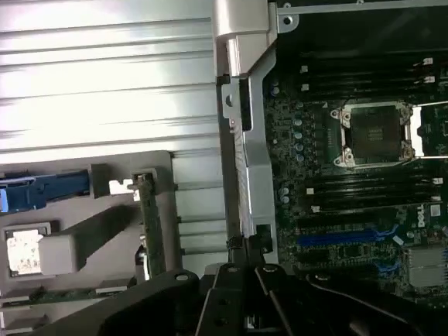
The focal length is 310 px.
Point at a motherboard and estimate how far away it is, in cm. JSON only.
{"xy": [369, 135], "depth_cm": 35.6}
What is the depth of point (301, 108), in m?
0.355
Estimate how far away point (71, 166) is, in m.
0.367
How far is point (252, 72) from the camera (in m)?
0.215
